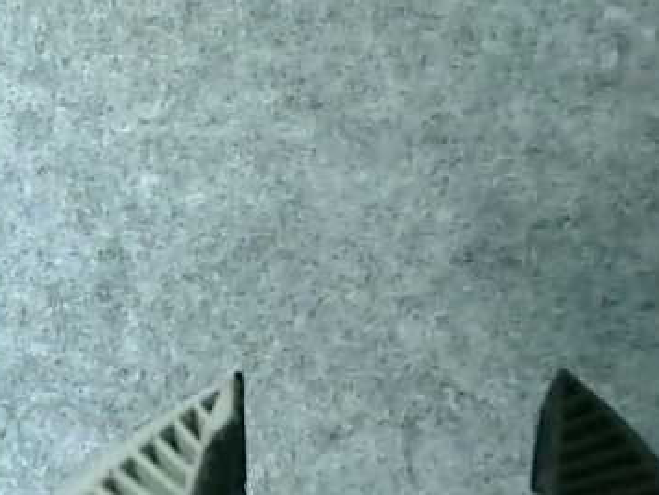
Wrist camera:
### Estimate the camera's range to pixel 102,383.
a: 17 centimeters b: 25 centimeters c: 12 centimeters d: 8 centimeters
b

### Give me the range from the camera to pixel 226,152.
a: 24 centimeters b: 13 centimeters
a

### Camera-to-pixel 83,122 range?
a: 18 centimeters b: 26 centimeters
b

### I'd like to know the distance between pixel 102,383 and pixel 270,427.
a: 6 centimeters b: 1 centimeter c: 3 centimeters
a

### Tell me the distance from the viewpoint to pixel 327,294.
a: 24 centimeters b: 12 centimeters
a

### I want to know how far pixel 503,348 is from the camera.
a: 23 centimeters b: 39 centimeters
a

### Report the point-to-point distance between pixel 56,39 and pixel 327,294.
a: 8 centimeters b: 12 centimeters
b

### Tell me the distance from the camera to pixel 270,427.
a: 6 centimeters b: 24 centimeters c: 12 centimeters d: 47 centimeters
b

